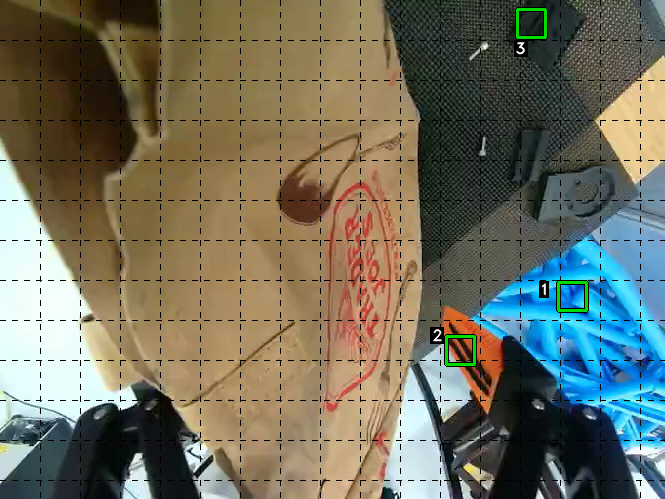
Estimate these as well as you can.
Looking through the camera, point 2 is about 15 centimeters away.
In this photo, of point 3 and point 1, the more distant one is point 1.
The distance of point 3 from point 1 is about 109 centimeters.
